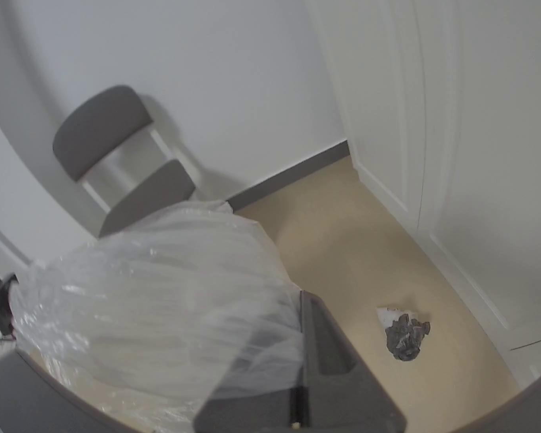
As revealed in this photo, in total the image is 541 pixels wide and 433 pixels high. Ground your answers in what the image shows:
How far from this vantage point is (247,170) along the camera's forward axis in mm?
955

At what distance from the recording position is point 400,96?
29.6 centimetres

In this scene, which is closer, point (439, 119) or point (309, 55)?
point (439, 119)

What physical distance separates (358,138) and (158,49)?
30.95 inches

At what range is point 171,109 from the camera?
701mm

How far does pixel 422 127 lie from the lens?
0.935 feet

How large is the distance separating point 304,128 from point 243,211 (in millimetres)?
514

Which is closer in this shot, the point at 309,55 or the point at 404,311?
the point at 404,311

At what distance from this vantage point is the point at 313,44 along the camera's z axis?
614mm

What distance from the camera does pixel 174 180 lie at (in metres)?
0.57

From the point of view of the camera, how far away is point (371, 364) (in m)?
0.43

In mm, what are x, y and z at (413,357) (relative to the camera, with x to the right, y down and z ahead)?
(264, 286, 298)

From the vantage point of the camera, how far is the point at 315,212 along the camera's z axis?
2.814 ft

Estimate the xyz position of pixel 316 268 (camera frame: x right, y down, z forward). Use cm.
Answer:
(15.8, 18.1, 69.2)

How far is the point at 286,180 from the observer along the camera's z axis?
1029 millimetres

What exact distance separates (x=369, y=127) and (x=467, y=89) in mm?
341

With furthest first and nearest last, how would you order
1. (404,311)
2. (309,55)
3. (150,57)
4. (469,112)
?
(309,55)
(150,57)
(404,311)
(469,112)

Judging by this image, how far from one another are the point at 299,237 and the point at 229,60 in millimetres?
734

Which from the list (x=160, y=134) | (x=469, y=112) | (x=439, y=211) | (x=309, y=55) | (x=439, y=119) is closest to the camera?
(x=469, y=112)

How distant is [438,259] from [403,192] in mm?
218

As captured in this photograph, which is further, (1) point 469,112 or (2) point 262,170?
(2) point 262,170

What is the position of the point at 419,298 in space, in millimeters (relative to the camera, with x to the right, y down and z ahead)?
(410, 246, 471)

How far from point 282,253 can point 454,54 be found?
760mm
